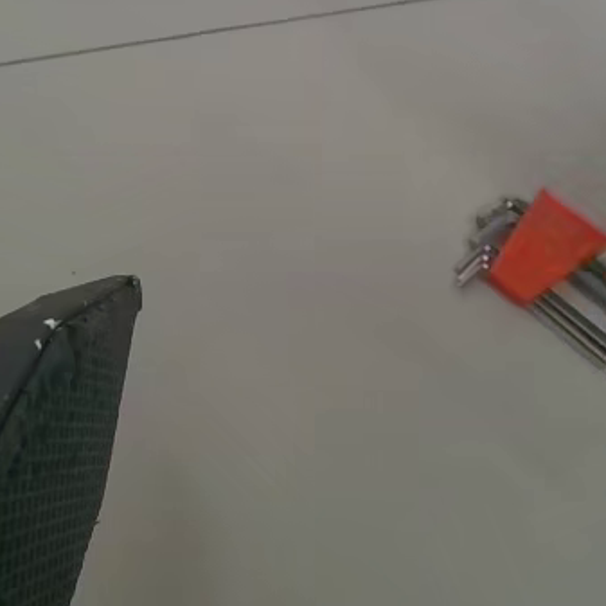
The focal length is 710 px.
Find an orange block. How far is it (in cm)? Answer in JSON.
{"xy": [552, 241], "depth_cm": 22.5}
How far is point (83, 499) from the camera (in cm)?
7.6
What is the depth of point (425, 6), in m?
0.321
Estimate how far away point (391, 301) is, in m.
0.200
